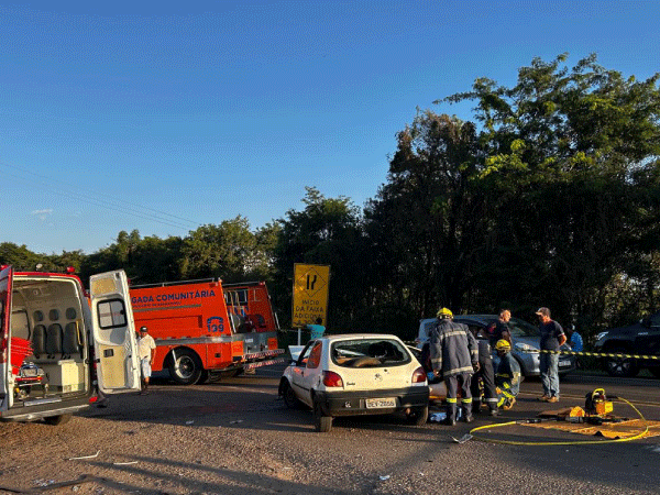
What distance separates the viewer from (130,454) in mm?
7815

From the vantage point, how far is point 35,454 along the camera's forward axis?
316 inches

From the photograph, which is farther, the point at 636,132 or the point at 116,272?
the point at 636,132

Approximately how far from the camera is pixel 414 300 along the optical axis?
2768 cm

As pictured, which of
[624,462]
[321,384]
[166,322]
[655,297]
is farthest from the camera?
[655,297]

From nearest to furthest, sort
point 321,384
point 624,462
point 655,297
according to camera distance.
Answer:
point 624,462
point 321,384
point 655,297

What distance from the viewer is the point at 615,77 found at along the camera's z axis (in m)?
21.9

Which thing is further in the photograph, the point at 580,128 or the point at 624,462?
the point at 580,128

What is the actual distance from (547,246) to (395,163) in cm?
769

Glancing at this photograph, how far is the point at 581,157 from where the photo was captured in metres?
20.8

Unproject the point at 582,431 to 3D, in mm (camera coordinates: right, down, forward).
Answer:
(3373, 2467, 8597)

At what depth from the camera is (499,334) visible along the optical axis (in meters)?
10.9

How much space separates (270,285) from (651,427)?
28769 millimetres

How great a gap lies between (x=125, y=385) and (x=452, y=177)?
1801 centimetres

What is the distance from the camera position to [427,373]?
411 inches

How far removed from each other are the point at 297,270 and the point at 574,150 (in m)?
10.4

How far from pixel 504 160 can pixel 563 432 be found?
47.3 ft

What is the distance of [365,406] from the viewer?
8.67 meters

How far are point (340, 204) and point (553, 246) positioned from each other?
13483 mm

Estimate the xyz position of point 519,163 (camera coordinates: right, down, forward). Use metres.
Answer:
(6.31, -2.80, 21.29)

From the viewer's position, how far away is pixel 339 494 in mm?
5930

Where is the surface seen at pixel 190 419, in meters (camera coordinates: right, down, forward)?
(-2.32, 2.87, 10.36)
